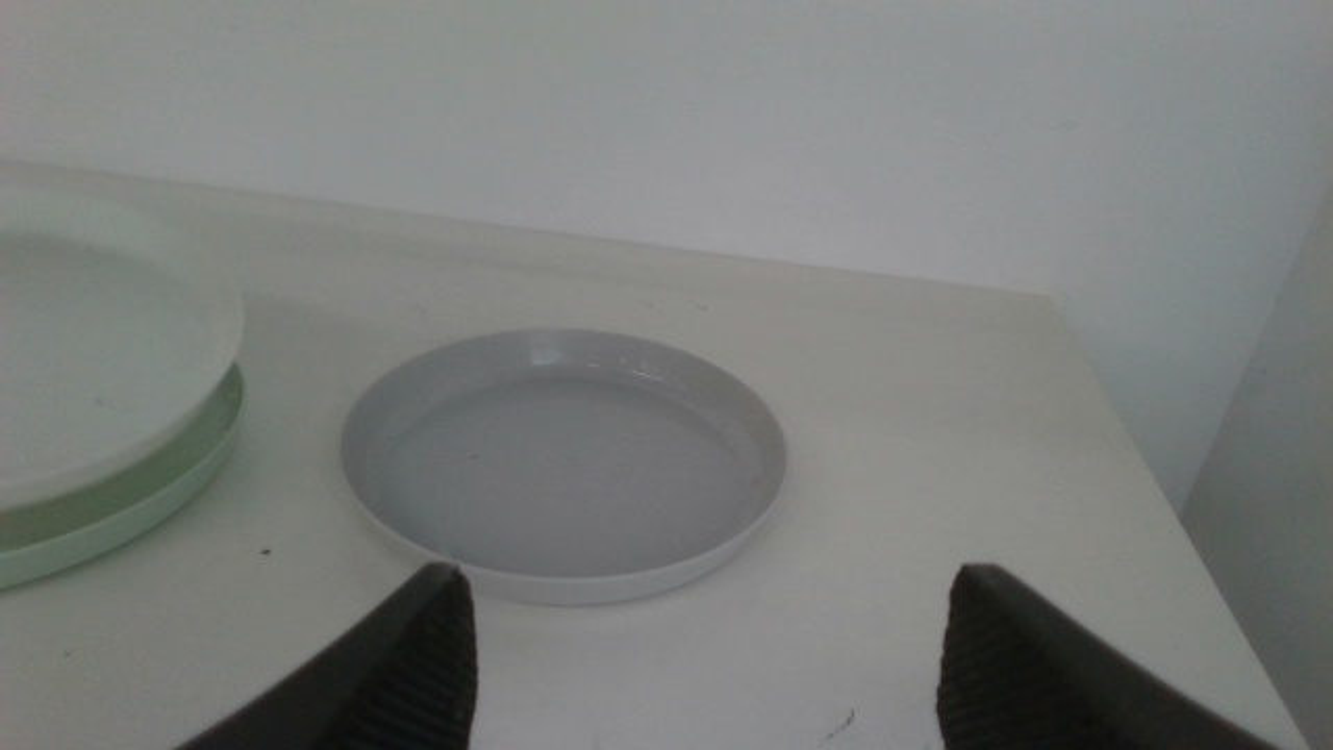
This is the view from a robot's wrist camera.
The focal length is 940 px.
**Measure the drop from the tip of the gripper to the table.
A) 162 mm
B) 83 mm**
A

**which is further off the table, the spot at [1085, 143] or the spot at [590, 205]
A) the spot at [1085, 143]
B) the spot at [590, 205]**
A

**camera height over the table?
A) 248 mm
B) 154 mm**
A

